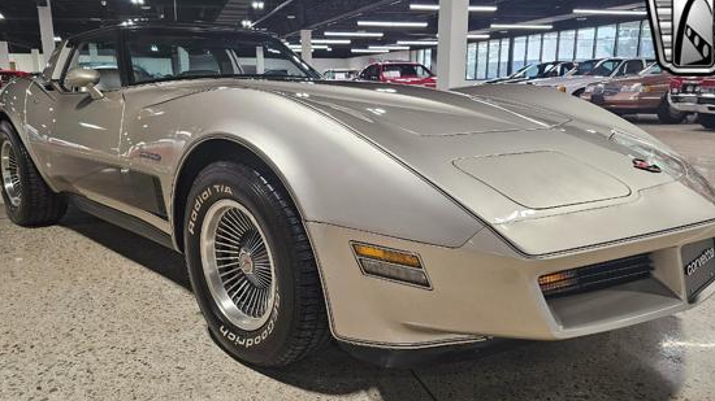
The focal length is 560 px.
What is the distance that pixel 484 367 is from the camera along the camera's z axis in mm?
1843

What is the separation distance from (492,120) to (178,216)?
3.85 feet

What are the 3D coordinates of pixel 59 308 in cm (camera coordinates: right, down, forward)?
(-124, 45, 230)

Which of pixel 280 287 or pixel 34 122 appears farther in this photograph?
pixel 34 122

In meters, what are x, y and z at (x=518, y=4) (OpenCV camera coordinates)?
(6.56, -8.02, 22.99)

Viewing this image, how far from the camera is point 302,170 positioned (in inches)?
59.8

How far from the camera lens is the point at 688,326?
222 cm

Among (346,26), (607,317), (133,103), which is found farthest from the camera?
(346,26)

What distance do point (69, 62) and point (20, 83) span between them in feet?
1.76

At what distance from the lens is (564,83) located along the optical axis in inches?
518

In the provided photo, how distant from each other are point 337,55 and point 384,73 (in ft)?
117

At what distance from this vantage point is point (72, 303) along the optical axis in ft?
7.73

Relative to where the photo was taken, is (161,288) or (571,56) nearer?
(161,288)

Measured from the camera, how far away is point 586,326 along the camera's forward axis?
1357 mm

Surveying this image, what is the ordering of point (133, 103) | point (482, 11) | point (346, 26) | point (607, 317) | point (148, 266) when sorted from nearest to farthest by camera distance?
point (607, 317) → point (133, 103) → point (148, 266) → point (482, 11) → point (346, 26)

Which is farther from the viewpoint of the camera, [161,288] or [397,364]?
[161,288]

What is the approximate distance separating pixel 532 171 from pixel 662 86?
39.7 feet

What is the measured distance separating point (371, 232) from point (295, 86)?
2.95 ft

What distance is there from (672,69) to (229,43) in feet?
38.5

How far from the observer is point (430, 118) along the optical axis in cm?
178

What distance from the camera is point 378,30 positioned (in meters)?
28.4

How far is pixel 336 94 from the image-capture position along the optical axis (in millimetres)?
1983

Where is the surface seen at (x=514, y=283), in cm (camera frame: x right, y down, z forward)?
(36, 19, 128)
